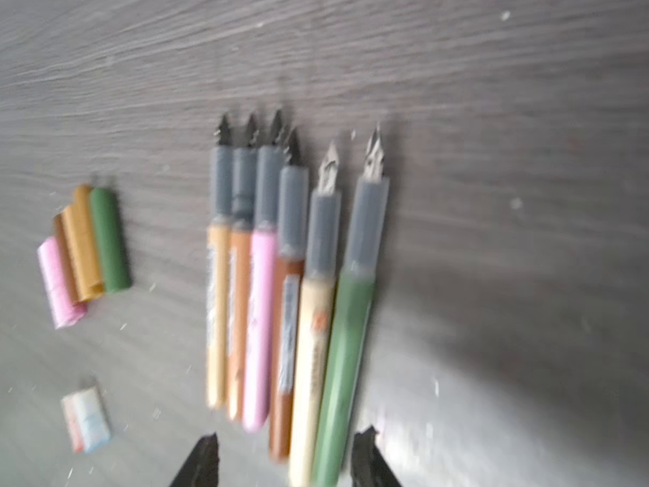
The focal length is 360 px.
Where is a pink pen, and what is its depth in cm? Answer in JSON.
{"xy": [268, 167], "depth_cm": 13.4}
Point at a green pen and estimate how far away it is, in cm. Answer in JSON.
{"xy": [354, 299], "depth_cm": 12.0}
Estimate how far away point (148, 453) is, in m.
0.221
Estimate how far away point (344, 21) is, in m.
0.123
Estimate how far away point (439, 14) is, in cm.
10.6
